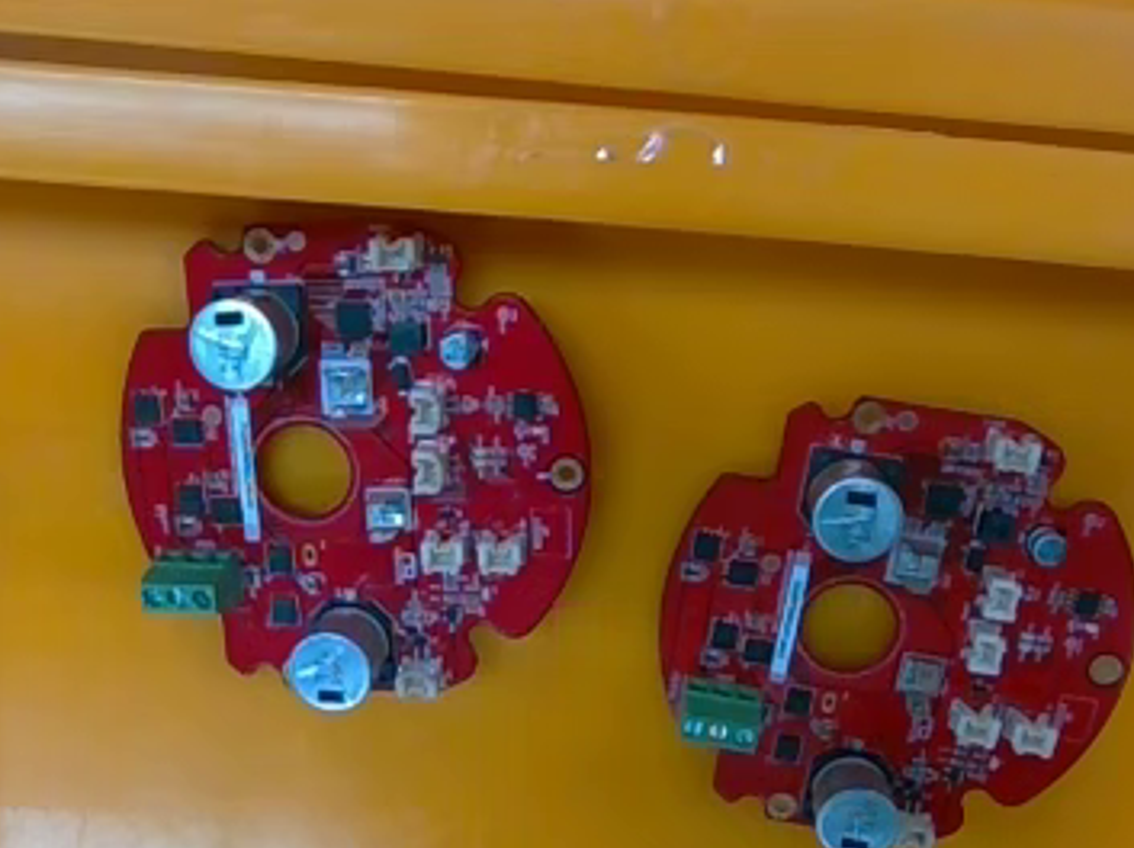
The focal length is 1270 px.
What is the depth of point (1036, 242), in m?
0.17
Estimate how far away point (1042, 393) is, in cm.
24.2
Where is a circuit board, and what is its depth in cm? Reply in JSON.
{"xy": [1013, 640], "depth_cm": 24.5}
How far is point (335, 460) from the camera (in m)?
0.24
